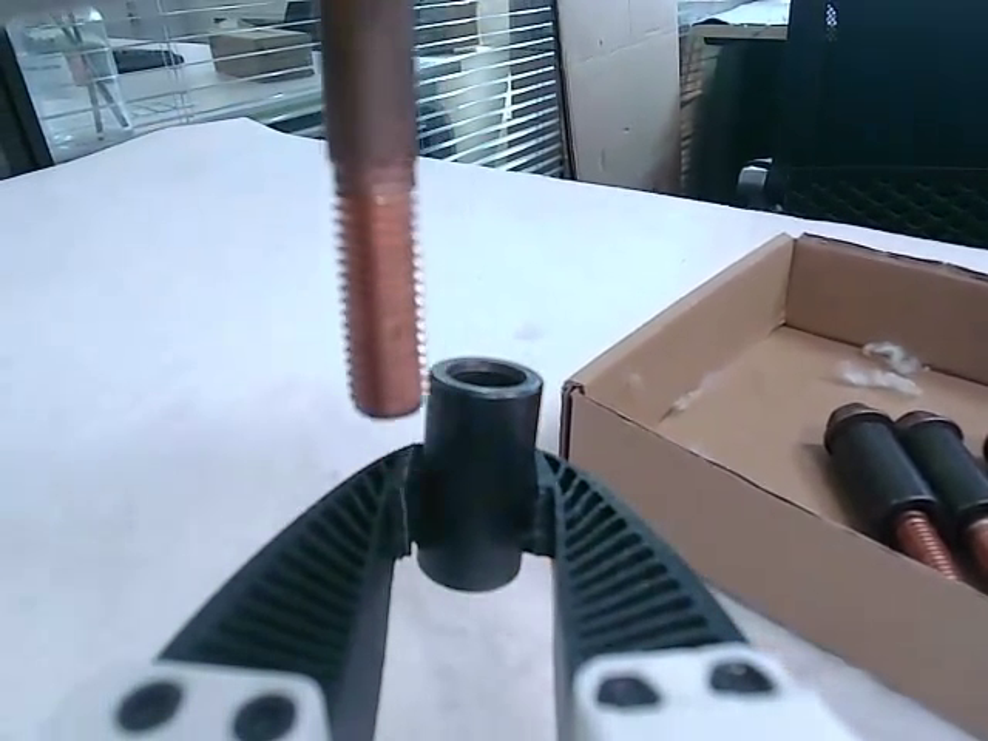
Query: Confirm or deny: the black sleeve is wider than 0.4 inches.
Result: yes
